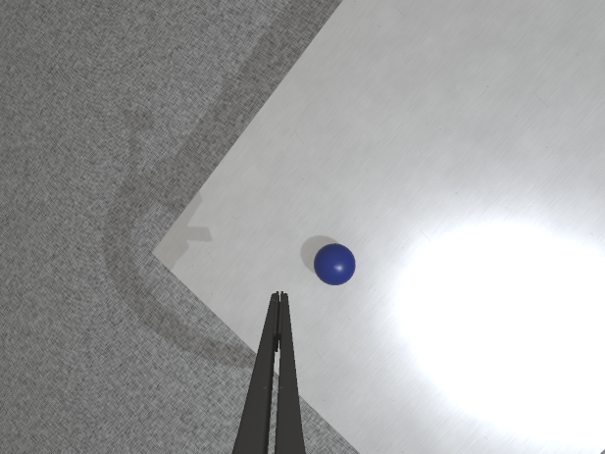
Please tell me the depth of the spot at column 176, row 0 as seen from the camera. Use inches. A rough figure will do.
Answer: Somewhere near 56 in.
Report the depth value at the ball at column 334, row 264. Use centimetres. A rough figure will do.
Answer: About 35 cm from the camera.
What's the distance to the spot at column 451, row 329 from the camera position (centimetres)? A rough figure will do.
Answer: Looks like 38 cm.
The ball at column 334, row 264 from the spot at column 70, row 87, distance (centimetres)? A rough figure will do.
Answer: They're about 191 cm apart.
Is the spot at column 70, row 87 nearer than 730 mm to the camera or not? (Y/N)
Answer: N
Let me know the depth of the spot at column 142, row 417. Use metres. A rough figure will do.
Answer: Its depth is about 1.37 m.
